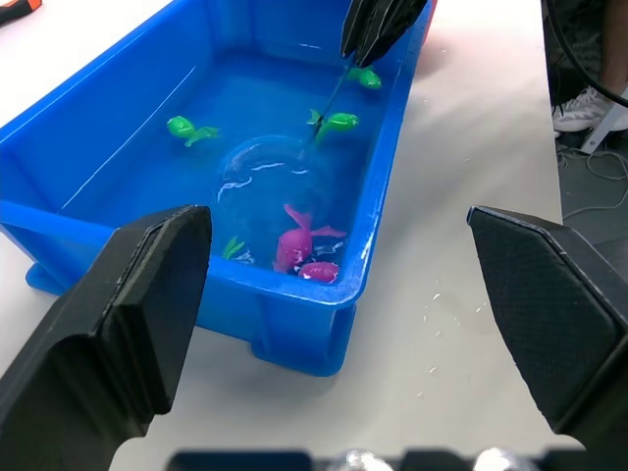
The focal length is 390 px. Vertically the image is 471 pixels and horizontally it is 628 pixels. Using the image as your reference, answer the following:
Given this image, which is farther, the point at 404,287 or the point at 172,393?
the point at 404,287

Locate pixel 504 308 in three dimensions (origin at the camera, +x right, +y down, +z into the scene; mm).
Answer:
(42, 16, 84)

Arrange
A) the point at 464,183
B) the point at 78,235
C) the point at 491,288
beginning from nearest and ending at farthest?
the point at 491,288, the point at 78,235, the point at 464,183

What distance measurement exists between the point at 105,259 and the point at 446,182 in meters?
0.269

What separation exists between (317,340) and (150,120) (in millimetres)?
202

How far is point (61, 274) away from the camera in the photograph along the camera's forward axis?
0.202 metres

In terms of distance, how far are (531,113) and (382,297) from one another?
26.5 cm

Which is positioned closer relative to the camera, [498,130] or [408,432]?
[408,432]

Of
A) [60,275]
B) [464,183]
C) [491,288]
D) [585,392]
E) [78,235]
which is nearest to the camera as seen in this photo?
[585,392]

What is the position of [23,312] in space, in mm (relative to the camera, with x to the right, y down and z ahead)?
(-156, 42, 205)

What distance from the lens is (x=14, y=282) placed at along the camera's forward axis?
0.702 feet

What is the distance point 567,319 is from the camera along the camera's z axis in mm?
64

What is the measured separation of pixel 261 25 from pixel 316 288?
30.4 cm

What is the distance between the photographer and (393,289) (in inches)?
8.97

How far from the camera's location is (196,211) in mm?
84

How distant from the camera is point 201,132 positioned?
0.282 meters

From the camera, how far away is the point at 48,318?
0.182 feet

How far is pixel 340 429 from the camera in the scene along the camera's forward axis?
0.181 metres

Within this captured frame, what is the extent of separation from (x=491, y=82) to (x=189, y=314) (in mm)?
416

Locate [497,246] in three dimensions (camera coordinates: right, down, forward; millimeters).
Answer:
(41, 3, 87)

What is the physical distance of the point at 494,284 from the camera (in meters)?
0.089

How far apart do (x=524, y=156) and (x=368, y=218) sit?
0.220 metres

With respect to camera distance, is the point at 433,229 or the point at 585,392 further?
the point at 433,229
